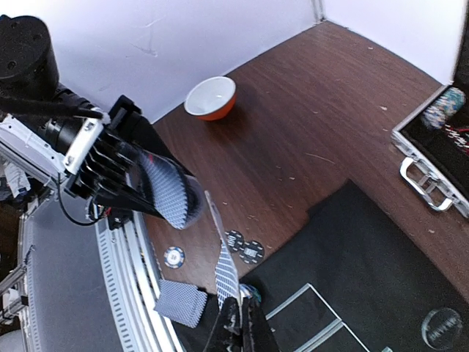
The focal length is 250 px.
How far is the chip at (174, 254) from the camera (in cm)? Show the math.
Real span ≈ 3.9 cm
Edges: (174, 246), (174, 268)
Span in pixels = 268 - 246 = 22 px
Distance = focal length * real span / span in pixels = 250 * 3.9 / 22 = 44.3 cm
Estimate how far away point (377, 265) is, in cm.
30.0
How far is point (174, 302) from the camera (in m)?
0.362
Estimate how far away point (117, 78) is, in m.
0.566
